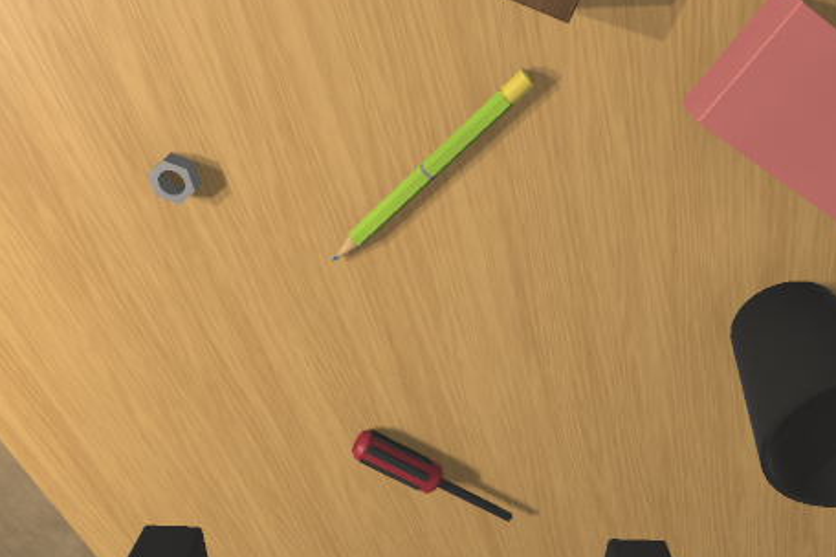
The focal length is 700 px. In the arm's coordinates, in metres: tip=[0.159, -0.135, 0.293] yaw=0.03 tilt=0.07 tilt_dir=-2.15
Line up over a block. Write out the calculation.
Block: at (829, 120)
Spot straight below the gripper: (455, 96)
Offset right in the picture ≈ 0.147 m
Offset up in the picture ≈ 0.005 m (as if seen from straight overhead; perspective puts the point's pixel below the landing spot)
Picture right, in the arm's axes = (cos(yaw), sin(yaw)) = (cos(0.03), sin(0.03)) = (1.000, 0.030)
Picture up, in the arm's axes = (-sin(yaw), cos(yaw)) = (-0.030, 1.000)
Move = offset right × picture right + offset up × picture up = 0.147 × (1.000, 0.030) + 0.005 × (-0.030, 1.000) = (0.147, 0.009) m
Target = tip + move = (0.159, -0.135) + (0.147, 0.009) = (0.306, -0.126) m
Distance to move = √(0.147² + 0.009²) = 0.147 m
Lined up already (within 0.02 m)? 0.147 ≥ 0.02, so no
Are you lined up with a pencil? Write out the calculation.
Pencil: at (439, 160)
Spot straight below the gripper: (455, 96)
Offset right in the picture ≈ -0.007 m
Offset up in the picture ≈ -0.026 m
Picture right, in the arm's axes = (cos(yaw), sin(yaw)) = (cos(0.03), sin(0.03)) = (1.000, 0.030)
Picture up, in the arm's axes = (-sin(yaw), cos(yaw)) = (-0.030, 1.000)
Move = offset right × picture right + offset up × picture up = -0.007 × (1.000, 0.030) + (-0.026) × (-0.030, 1.000) = (-0.006, -0.026) m
Target = tip + move = (0.159, -0.135) + (-0.006, -0.026) = (0.153, -0.161) m
Distance to move = √((-0.006)² + (-0.026)²) = 0.027 m
Lined up (within 0.02 m)? 0.027 ≥ 0.02, so no
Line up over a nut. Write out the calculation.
Nut: at (167, 185)
Spot straight below the gripper: (455, 96)
Offset right in the picture ≈ -0.135 m
Offset up in the picture ≈ -0.046 m
Picture right, in the arm's axes = (cos(yaw), sin(yaw)) = (cos(0.03), sin(0.03)) = (1.000, 0.030)
Picture up, in the arm's axes = (-sin(yaw), cos(yaw)) = (-0.030, 1.000)
Move = offset right × picture right + offset up × picture up = -0.135 × (1.000, 0.030) + (-0.046) × (-0.030, 1.000) = (-0.134, -0.050) m
Target = tip + move = (0.159, -0.135) + (-0.134, -0.050) = (0.025, -0.185) m
Distance to move = √((-0.134)² + (-0.050)²) = 0.143 m
Lined up already (within 0.02 m)? 0.143 ≥ 0.02, so no
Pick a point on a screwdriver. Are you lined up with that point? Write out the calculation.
Screwdriver: at (413, 469)
Spot straight below the gripper: (455, 96)
Offset right in the picture ≈ -0.017 m
Offset up in the picture ≈ -0.215 m
Picture right, in the arm's axes = (cos(yaw), sin(yaw)) = (cos(0.03), sin(0.03)) = (1.000, 0.030)
Picture up, in the arm's axes = (-sin(yaw), cos(yaw)) = (-0.030, 1.000)
Move = offset right × picture right + offset up × picture up = -0.017 × (1.000, 0.030) + (-0.215) × (-0.030, 1.000) = (-0.011, -0.216) m
Target = tip + move = (0.159, -0.135) + (-0.011, -0.216) = (0.148, -0.351) m
Distance to move = √((-0.011)² + (-0.216)²) = 0.216 m
Lined up (within 0.02 m)? 0.216 ≥ 0.02, so no
